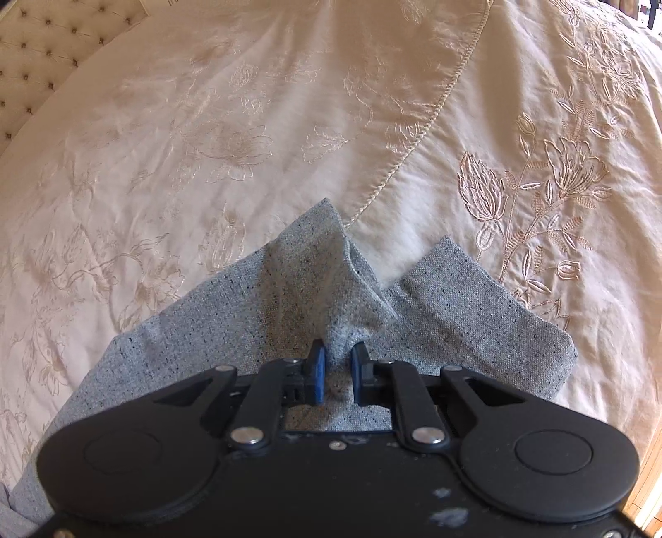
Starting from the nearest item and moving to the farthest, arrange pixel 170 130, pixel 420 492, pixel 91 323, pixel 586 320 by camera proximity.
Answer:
1. pixel 420 492
2. pixel 586 320
3. pixel 91 323
4. pixel 170 130

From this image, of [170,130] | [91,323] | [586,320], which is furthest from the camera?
[170,130]

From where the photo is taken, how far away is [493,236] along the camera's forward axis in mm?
198

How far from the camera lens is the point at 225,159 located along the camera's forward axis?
0.970 ft

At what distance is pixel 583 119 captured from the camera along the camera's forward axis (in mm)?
186

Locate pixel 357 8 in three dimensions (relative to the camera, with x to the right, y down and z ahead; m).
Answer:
(0.025, -0.365, 0.308)

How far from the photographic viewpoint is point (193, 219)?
0.901ft

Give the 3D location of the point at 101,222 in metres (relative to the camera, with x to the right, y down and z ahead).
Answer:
(-0.305, -0.065, 0.304)

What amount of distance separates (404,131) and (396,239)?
0.099 m

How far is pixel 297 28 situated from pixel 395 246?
0.395 m

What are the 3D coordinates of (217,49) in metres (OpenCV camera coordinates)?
(-0.216, -0.396, 0.409)

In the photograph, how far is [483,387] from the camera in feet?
0.252

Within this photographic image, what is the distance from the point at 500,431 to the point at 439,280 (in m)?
0.145

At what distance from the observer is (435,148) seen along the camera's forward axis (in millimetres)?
223

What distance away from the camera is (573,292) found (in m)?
0.176

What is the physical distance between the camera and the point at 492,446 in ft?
0.160

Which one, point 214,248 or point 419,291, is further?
point 214,248

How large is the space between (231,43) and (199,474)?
0.592 metres

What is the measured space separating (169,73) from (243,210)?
1.366 ft

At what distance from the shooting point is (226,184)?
0.927ft

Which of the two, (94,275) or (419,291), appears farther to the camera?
(94,275)

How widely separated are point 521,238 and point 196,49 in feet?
2.090
